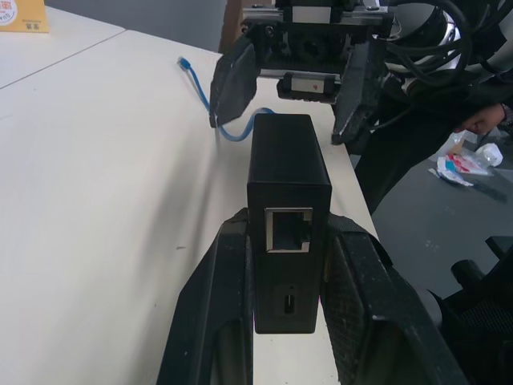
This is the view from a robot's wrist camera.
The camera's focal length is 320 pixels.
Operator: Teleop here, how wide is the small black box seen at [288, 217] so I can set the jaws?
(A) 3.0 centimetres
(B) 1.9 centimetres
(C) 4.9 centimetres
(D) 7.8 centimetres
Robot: B
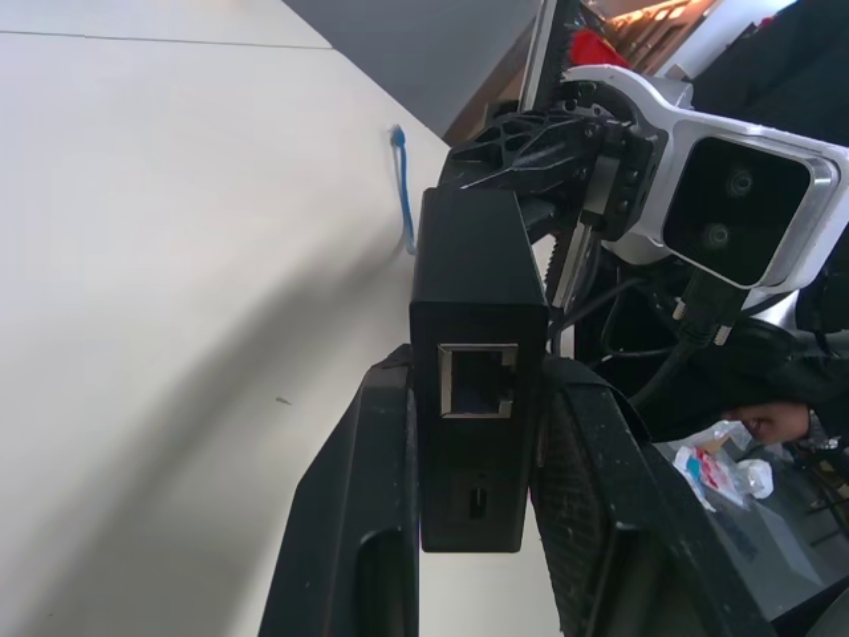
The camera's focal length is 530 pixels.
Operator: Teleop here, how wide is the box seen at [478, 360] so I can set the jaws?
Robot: 1.9 centimetres.
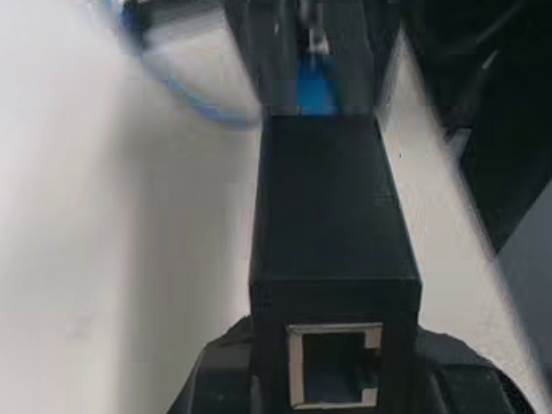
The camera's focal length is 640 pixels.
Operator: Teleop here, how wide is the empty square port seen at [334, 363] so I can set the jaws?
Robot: 1.1 centimetres.
